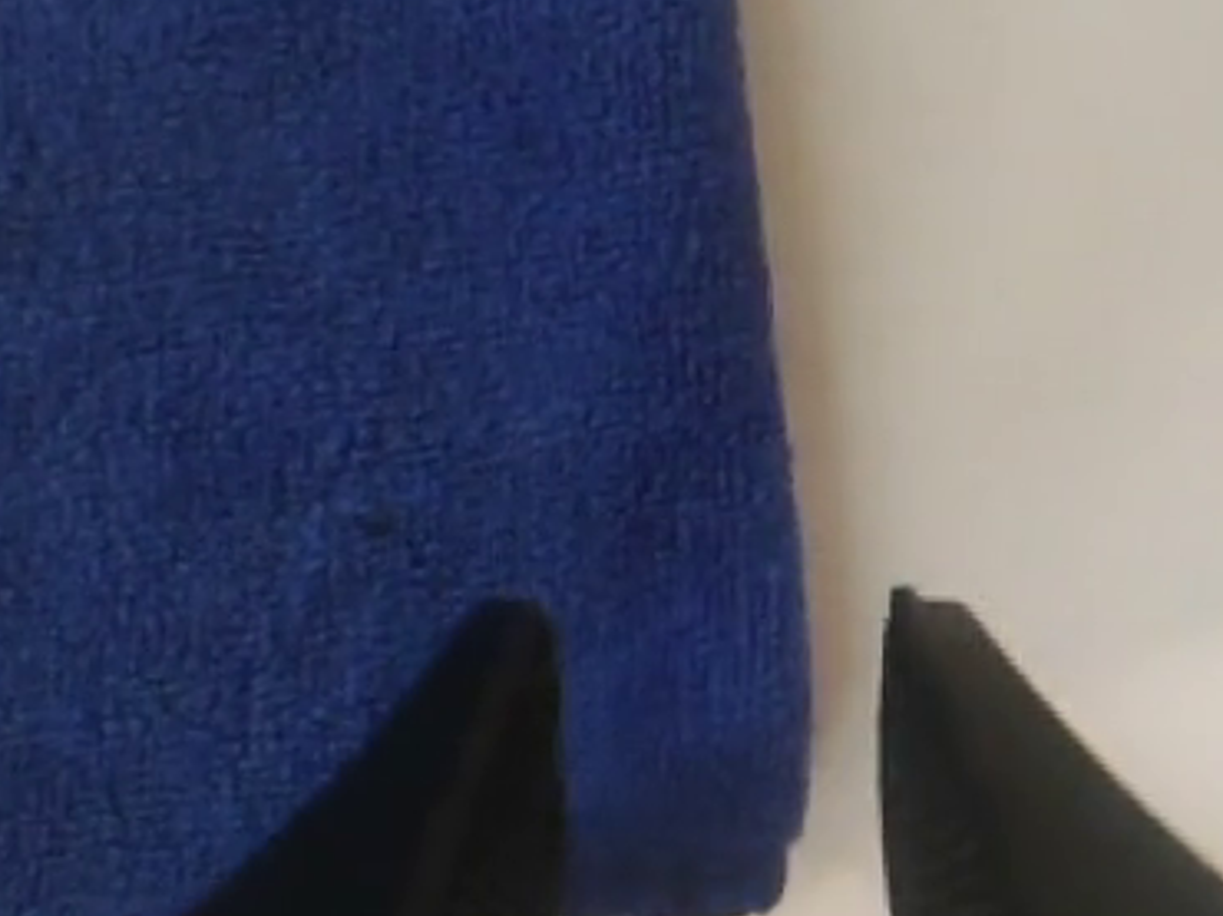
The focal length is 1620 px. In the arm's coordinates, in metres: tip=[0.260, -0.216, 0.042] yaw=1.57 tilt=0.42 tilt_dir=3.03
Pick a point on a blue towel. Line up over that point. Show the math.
Blue towel: at (209, 256)
Going straight down, the gripper lands at: (705, 664)
Error right in the image ~ -0.045 m
Error up in the image ~ 0.036 m
Image right, in the arm's axes = (cos(yaw), sin(yaw)) = (cos(1.57), sin(1.57)) = (0.001, 1.000)
Image up, in the arm's axes = (-sin(yaw), cos(yaw)) = (-1.000, 0.001)
Move = error right * image right + error up * image up = -0.045 * (0.001, 1.000) + 0.036 * (-1.000, 0.001) = (-0.036, -0.045) m
New position = tip + move = (0.260, -0.216) + (-0.036, -0.045) = (0.224, -0.261) m
Length of the move = sqrt((-0.036)**2 + (-0.045)**2) = 0.058 m
Lined up before moving (within 0.02 m)? 0.058 >= 0.02, so no
